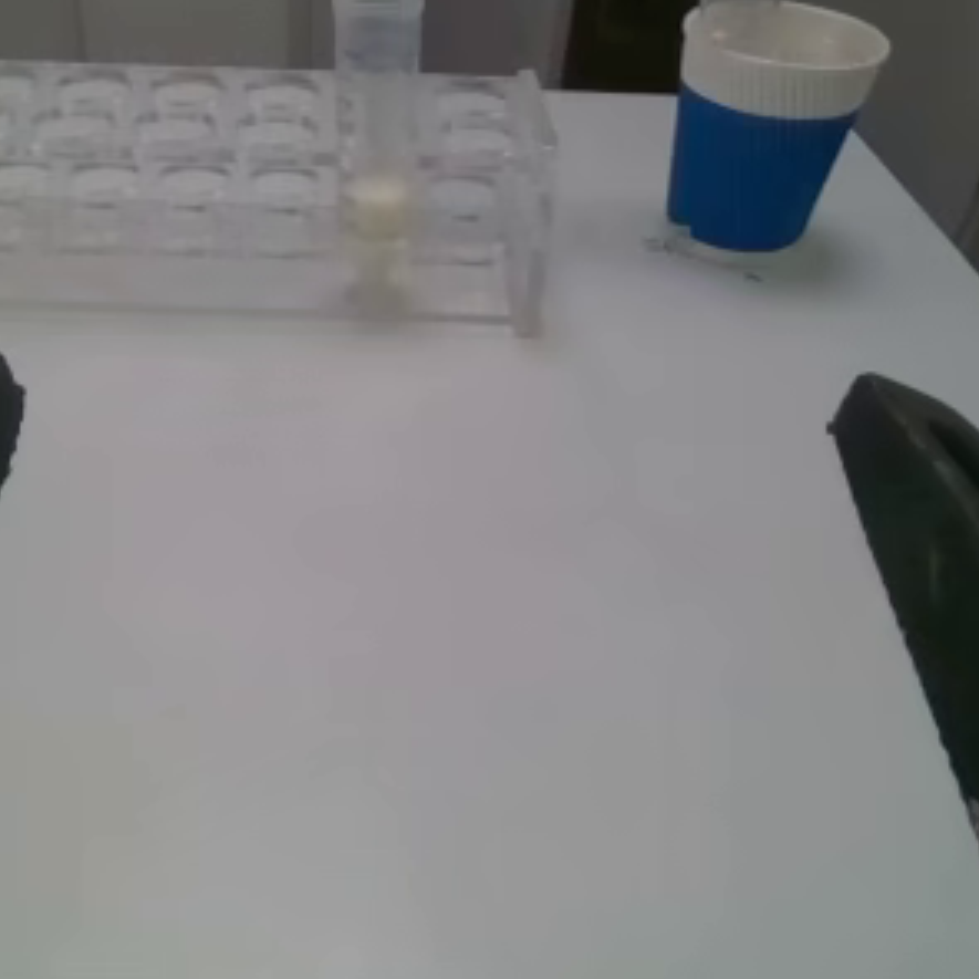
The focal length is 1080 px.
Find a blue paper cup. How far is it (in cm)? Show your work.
Pixel: (748, 147)
Endpoints: (765, 253), (789, 6)
Span in the image = √((789 − 765)² + (253 − 6)²) = 248 px
Real span ≈ 10.1 cm
Distance = focal length × real span ÷ span in the image = 1080 × 10.1 ÷ 248 = 44.0 cm
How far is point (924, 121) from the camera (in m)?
1.500
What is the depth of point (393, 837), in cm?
25.3
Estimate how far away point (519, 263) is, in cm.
39.6
